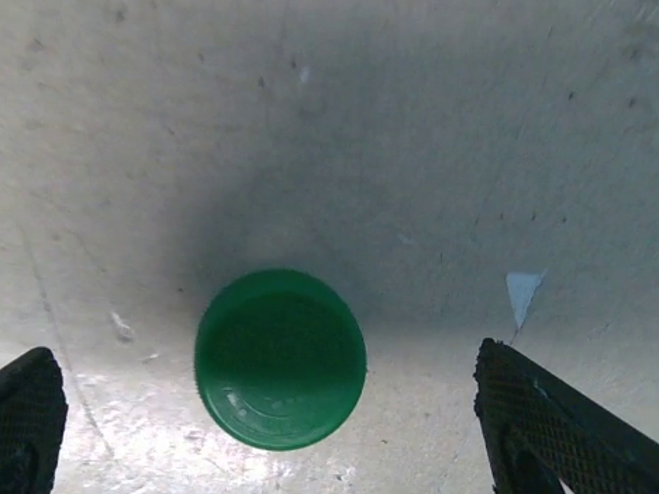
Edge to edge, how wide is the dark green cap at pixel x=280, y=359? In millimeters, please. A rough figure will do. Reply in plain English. The span of the dark green cap at pixel x=280, y=359 from edge to edge is 38 millimeters.
